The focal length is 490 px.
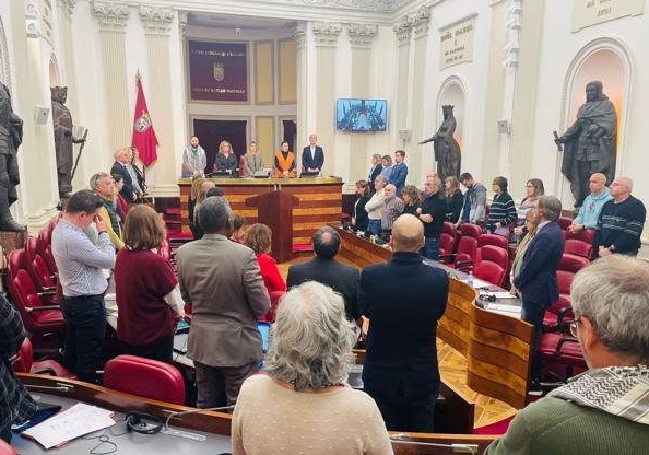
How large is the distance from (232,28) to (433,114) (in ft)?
21.0

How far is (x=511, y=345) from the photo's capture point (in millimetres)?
3273

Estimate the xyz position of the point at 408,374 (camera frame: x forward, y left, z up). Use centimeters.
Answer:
(210, -36, -63)

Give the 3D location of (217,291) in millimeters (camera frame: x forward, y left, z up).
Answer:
(2172, 468, -281)

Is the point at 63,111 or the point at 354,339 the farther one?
the point at 63,111

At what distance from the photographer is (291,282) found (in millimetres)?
2597

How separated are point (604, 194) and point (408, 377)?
3941 mm

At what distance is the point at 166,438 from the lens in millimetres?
1790

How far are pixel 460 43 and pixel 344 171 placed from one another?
3.79 m

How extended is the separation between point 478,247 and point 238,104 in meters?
9.77

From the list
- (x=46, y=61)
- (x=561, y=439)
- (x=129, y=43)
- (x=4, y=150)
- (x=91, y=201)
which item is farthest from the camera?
(x=129, y=43)

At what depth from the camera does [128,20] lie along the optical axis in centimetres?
946

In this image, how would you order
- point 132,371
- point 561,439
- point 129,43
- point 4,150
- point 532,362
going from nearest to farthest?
point 561,439 < point 132,371 < point 532,362 < point 4,150 < point 129,43

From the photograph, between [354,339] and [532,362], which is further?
[532,362]

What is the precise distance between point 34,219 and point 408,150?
7563mm

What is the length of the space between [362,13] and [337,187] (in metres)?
4.64

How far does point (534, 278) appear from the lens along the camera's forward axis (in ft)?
10.1

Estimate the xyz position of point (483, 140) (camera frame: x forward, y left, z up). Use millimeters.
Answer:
(8080, -2606, 1423)

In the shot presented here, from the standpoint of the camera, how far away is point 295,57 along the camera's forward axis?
43.0 feet

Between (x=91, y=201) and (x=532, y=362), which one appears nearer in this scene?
(x=91, y=201)

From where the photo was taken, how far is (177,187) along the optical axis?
1017 centimetres

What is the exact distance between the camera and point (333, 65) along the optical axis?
10769mm

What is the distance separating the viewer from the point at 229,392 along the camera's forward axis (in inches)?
90.8
